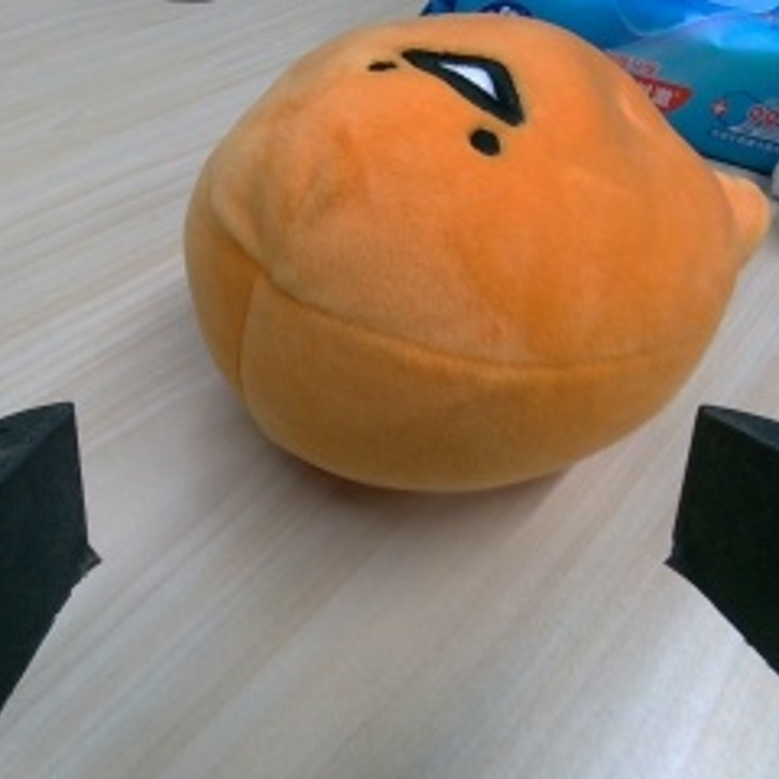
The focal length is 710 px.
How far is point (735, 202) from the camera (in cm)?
18.6
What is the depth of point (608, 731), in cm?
15.6
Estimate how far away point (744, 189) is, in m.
0.19
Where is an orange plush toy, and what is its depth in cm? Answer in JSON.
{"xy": [469, 238], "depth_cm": 12.2}
